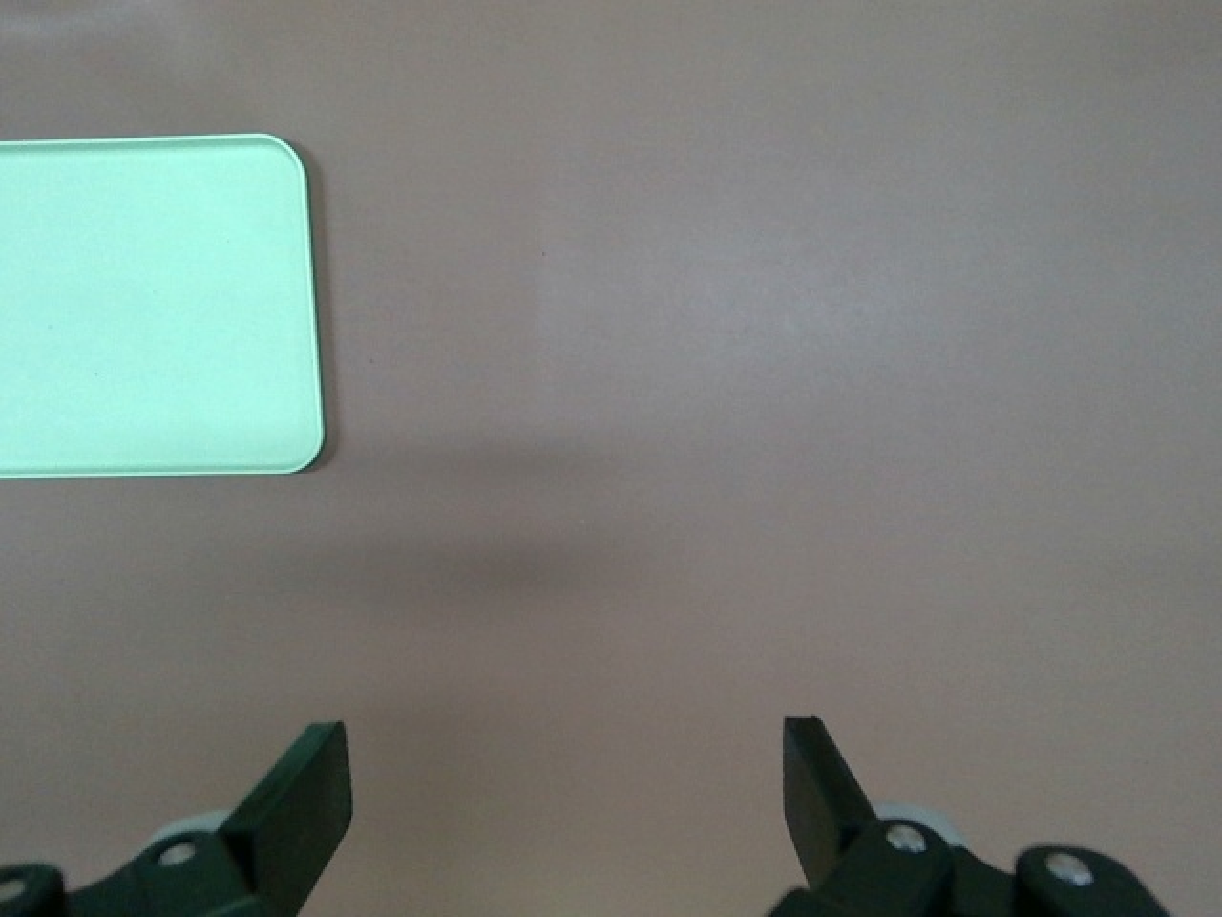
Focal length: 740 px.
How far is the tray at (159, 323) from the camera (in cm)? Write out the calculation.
True size ≈ 26.6 cm
Edge pixels: (156, 138), (161, 472)
Size in pixels = √((161 - 156)² + (472 - 138)²) = 334 px
Distance = focal length × true size / size in pixels = 740 × 26.6 / 334 = 58.9 cm
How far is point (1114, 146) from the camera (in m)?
0.550
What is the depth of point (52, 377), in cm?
60.0
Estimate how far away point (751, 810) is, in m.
0.632
